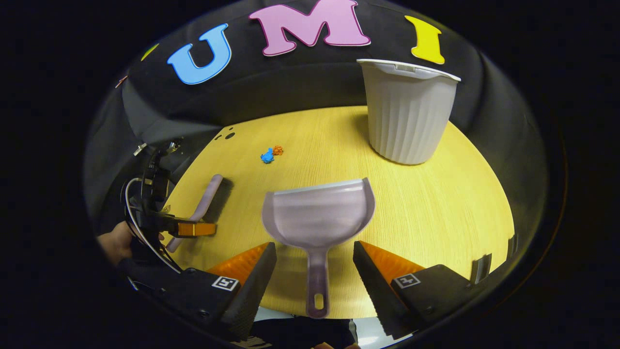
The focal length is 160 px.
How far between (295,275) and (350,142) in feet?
1.24

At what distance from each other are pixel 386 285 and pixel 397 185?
25.3 cm

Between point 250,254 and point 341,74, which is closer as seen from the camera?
point 250,254

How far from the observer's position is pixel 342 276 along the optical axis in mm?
187

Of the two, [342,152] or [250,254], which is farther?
[342,152]

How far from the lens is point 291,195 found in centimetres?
30.5

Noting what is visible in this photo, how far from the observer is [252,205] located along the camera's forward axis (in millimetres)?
325

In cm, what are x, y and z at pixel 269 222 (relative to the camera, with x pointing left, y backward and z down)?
(7.5, -26.0, 8.9)

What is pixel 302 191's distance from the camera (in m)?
0.30

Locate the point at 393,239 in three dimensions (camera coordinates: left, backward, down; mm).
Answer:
(-134, -208, 112)

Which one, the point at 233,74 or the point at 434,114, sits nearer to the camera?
the point at 434,114

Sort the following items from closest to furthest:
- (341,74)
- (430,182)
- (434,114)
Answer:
1. (434,114)
2. (430,182)
3. (341,74)

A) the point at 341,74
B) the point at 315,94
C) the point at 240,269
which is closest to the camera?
the point at 240,269

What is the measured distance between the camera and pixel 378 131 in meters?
0.30

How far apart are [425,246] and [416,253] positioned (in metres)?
0.02

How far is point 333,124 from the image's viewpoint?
49.6cm

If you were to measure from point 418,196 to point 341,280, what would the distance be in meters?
0.22

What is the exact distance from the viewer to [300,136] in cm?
47.6

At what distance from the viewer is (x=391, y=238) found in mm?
210

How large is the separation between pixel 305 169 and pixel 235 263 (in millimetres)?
292

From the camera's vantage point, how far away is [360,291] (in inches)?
6.34

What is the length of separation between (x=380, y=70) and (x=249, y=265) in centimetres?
33.9

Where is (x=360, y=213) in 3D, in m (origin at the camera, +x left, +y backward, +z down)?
(-0.087, -0.255, 0.069)
